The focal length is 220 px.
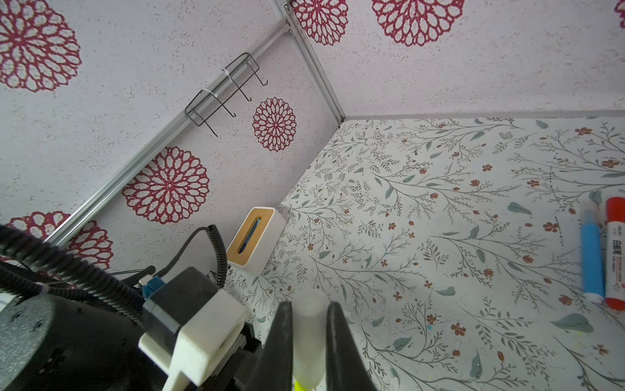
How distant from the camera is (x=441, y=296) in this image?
1.146ft

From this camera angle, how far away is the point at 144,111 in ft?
1.792

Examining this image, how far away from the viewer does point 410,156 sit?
56.1 cm

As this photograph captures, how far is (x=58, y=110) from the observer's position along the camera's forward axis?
46.3cm

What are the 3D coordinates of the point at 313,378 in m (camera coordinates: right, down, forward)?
(0.001, 0.047, 0.058)

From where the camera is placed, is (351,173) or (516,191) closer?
(516,191)

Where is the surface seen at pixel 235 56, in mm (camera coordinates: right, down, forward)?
(-220, -369, 644)

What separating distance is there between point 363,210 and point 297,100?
472 mm

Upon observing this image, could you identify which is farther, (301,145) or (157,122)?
(301,145)

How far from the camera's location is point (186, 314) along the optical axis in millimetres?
113

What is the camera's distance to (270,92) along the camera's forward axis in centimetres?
73.0

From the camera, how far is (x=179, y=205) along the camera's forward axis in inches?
25.24

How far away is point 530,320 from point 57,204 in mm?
892

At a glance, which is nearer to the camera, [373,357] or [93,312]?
[93,312]

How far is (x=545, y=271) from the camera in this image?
0.992ft

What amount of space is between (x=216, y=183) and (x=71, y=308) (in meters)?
0.568

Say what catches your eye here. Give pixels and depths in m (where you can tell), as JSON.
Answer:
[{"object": "blue pen", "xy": [593, 257]}, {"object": "pale translucent pen cap", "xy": [310, 335], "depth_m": 0.072}]

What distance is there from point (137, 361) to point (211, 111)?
1.872ft
